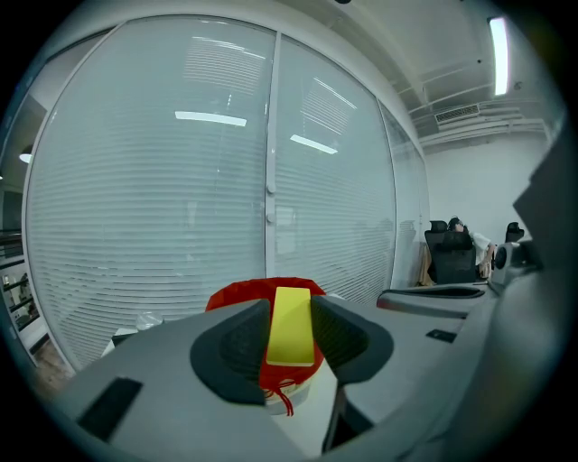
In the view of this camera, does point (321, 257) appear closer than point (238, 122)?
No

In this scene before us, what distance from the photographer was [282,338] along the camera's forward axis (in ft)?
0.274

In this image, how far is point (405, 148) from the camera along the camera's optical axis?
1.214 meters

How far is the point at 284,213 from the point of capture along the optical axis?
1.526 ft

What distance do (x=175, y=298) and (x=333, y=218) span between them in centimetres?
64.8

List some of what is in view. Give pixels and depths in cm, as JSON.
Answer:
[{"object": "container", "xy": [234, 295], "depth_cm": 21.5}, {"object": "yellow block", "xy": [292, 324], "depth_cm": 9.1}]

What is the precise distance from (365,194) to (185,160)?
2.742 ft

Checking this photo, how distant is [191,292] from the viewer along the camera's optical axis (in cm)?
33.0

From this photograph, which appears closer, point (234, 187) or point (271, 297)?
point (271, 297)

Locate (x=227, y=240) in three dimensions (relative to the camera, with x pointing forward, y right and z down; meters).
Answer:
(0.383, -0.181, 0.032)

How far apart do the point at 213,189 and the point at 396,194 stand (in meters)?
1.281

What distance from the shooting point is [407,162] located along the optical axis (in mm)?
1206

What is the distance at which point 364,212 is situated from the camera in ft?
2.317

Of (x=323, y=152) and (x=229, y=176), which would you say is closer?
(x=229, y=176)

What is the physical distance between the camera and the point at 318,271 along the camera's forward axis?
1.817 feet

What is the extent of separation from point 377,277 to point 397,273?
1.622ft

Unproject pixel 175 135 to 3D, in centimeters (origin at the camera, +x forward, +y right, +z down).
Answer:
(28.6, -33.4, -28.0)

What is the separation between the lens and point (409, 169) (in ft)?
4.035
